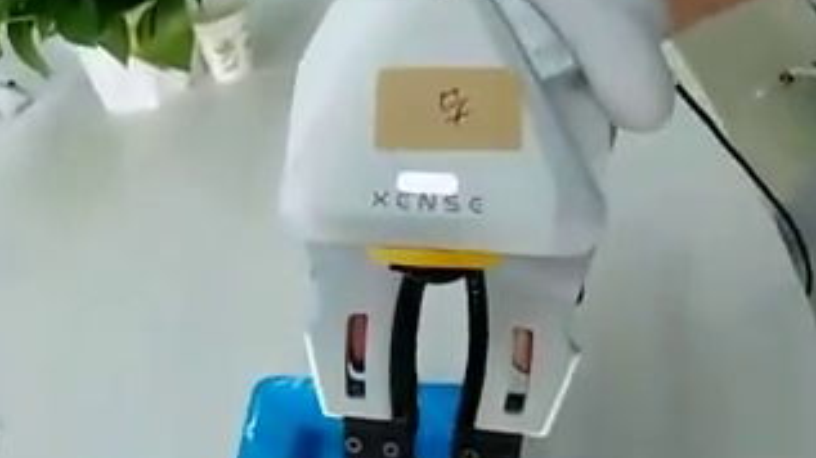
The physical length of the tan square sticker at column 438, row 106 comes to roughly 2.5 cm.
